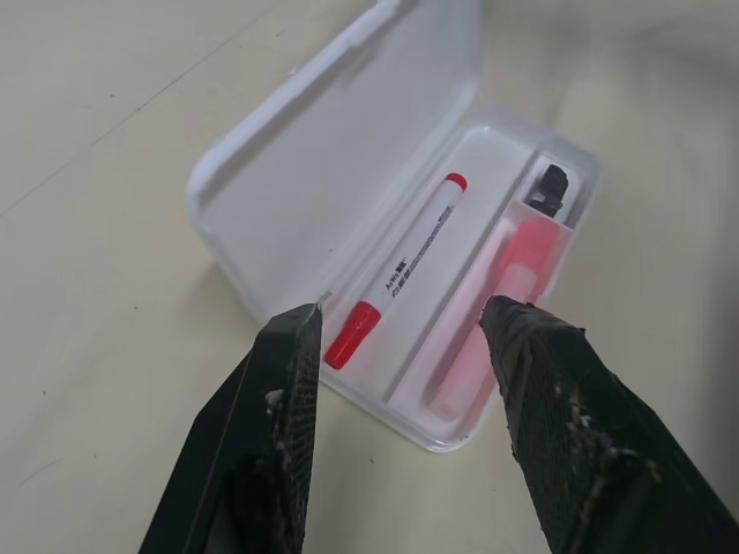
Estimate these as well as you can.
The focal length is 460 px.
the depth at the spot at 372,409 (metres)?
I'd estimate 0.196 m.
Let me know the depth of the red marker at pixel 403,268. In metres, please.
Depth: 0.228 m.
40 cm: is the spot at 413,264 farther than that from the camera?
Nope.
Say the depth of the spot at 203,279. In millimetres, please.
Looks like 217 mm.
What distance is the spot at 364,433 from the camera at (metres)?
It's about 0.191 m away.
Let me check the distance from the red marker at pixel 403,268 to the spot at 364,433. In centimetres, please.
That's roughly 8.2 cm.
